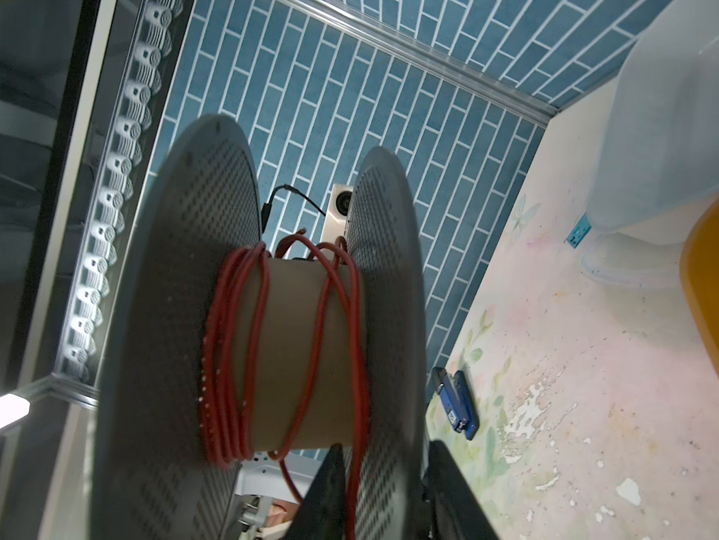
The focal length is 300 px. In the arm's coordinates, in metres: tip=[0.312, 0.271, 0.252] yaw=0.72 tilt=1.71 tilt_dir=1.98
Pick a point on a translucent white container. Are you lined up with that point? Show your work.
Translucent white container: pixel (691, 117)
Going straight down, the gripper lands at: (379, 456)
Gap right in the picture ≈ 0.299 m
Gap up in the picture ≈ 0.244 m
Picture right, in the arm's axes = (cos(yaw), sin(yaw)) = (cos(0.72), sin(0.72)) = (0.752, 0.659)
Picture up, in the arm's axes = (-sin(yaw), cos(yaw)) = (-0.659, 0.752)
Move = gap right × picture right + gap up × picture up = 0.299 × (0.752, 0.659) + 0.244 × (-0.659, 0.752) = (0.064, 0.381) m
New position = tip + move = (0.312, 0.271) + (0.064, 0.381) = (0.376, 0.652) m
Distance to move = √(0.064² + 0.381²) = 0.386 m
Lined up (within 0.02 m)? 0.386 ≥ 0.02, so no
